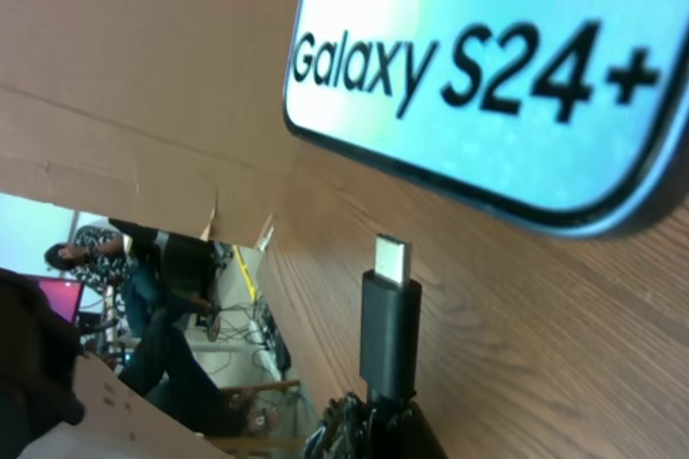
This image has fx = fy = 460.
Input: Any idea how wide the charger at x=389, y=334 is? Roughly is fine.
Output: 1 centimeter
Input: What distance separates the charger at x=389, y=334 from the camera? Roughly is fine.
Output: Somewhere near 8 centimeters.
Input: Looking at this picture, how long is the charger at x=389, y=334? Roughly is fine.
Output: It's about 3 centimeters long.
